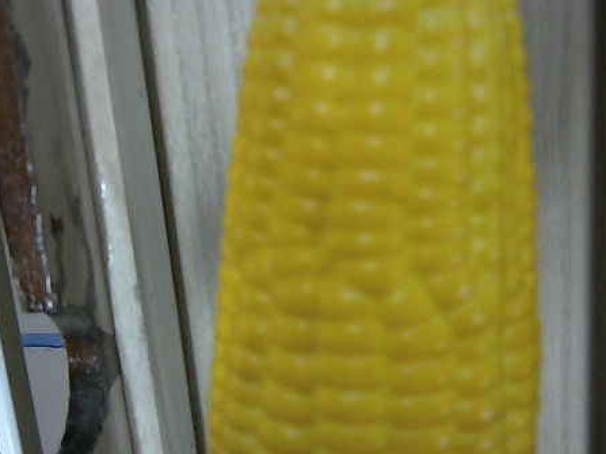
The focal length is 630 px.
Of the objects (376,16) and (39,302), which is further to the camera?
(39,302)

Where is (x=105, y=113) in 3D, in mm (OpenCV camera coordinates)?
(-40, -23, 125)

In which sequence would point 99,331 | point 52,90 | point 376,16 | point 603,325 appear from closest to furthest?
point 376,16 < point 52,90 < point 99,331 < point 603,325

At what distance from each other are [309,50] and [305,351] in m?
0.037

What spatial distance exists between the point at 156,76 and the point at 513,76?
82 mm

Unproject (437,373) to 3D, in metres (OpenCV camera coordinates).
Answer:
(0.017, 0.018, 0.080)

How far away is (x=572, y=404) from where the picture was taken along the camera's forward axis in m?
0.184

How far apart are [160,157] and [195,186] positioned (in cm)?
1.0

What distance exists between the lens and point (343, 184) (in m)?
0.076

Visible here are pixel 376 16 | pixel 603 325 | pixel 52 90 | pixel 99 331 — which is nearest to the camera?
pixel 376 16

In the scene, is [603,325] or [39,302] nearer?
[39,302]

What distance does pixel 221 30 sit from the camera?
13.2 cm

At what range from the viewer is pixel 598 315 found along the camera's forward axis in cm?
17.1

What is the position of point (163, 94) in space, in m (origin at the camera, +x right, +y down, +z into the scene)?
(-0.031, -0.030, 0.139)

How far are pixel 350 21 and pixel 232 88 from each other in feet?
0.226

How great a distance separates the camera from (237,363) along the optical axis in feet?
0.278

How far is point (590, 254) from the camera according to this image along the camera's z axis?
16.8cm

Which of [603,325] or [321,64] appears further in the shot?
[603,325]

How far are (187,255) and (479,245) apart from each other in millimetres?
84

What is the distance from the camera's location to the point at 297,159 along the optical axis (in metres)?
0.077

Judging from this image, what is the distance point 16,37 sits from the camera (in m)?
0.119

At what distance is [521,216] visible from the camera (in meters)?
0.088

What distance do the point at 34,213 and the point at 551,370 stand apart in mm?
145
